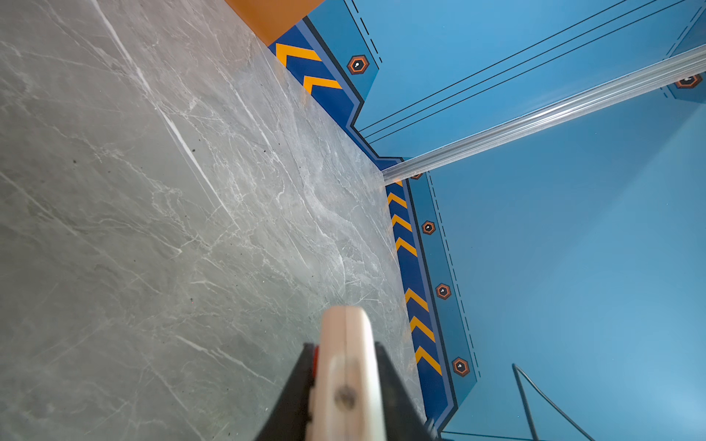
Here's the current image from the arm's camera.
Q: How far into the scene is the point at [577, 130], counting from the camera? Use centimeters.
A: Estimated at 69.4 cm.
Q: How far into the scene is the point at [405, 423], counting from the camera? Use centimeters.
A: Estimated at 6.2 cm.
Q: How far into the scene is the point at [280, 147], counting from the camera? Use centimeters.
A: Estimated at 39.6 cm.
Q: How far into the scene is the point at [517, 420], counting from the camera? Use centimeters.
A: Estimated at 62.8 cm.
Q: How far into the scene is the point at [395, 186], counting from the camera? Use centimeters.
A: Estimated at 93.6 cm.
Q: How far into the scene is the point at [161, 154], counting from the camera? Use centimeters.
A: Estimated at 23.0 cm.
